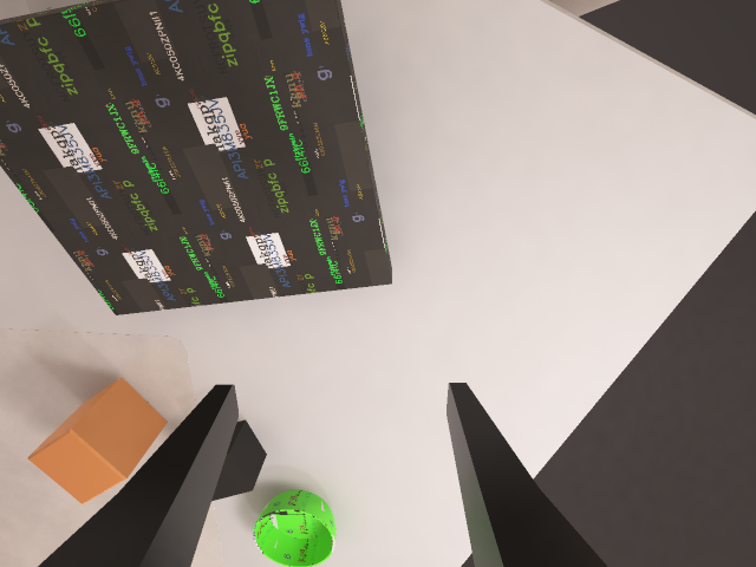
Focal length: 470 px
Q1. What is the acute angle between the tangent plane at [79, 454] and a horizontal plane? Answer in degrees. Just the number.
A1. 0

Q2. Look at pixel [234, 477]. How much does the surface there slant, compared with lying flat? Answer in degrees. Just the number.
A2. 1

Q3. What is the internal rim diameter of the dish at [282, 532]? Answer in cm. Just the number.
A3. 5.7

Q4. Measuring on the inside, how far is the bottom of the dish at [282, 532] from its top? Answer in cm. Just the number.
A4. 2.0

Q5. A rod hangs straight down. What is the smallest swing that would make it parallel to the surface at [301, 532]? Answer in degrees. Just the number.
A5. 89

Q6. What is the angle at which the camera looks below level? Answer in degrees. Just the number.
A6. 66

